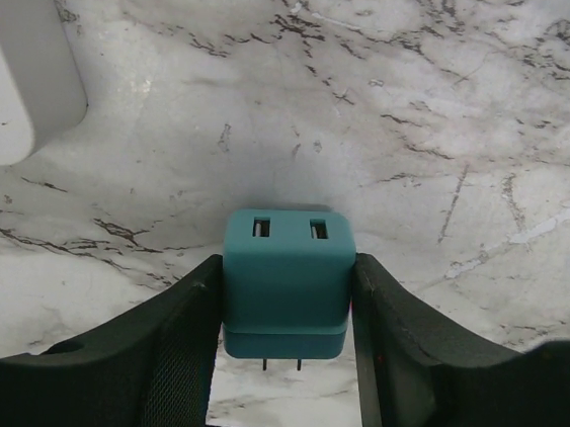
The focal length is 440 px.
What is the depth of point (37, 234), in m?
0.15
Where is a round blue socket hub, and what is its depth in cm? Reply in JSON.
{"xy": [289, 249], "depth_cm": 12.9}
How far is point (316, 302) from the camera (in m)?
0.14
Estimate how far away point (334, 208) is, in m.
0.15
